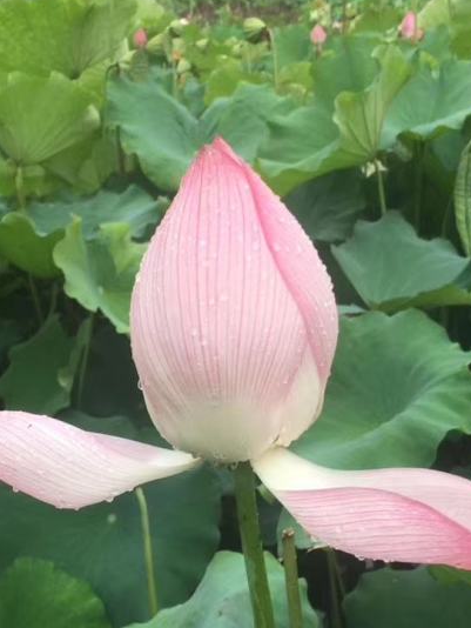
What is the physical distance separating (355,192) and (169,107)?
0.75 ft

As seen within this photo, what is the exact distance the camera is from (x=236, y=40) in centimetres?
248

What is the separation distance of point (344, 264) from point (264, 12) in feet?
37.6

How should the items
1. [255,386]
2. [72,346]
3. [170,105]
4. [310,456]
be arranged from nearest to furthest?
[255,386] < [310,456] < [72,346] < [170,105]

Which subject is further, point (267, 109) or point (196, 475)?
point (267, 109)

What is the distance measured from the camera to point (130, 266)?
1.01m

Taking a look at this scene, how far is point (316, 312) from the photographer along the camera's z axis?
41cm

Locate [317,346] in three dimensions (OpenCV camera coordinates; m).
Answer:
(0.03, 0.01, 0.41)

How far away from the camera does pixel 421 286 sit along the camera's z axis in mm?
969

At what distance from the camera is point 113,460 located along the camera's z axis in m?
0.41

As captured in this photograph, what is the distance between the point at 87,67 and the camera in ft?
4.60

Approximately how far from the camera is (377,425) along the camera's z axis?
2.80 ft

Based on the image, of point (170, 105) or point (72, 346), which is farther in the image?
point (170, 105)

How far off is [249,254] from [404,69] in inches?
29.0

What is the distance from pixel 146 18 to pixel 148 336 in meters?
1.66

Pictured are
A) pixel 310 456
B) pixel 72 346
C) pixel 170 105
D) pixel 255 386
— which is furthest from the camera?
pixel 170 105

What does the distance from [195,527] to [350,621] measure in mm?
170

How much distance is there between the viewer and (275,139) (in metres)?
1.25

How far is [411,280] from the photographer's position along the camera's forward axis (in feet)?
3.23

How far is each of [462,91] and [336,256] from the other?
29cm

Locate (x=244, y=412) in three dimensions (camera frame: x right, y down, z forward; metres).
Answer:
(0.00, 0.04, 0.39)

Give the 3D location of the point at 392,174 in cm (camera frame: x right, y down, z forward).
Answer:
(18, -16, 128)

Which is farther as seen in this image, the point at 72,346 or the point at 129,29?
the point at 129,29
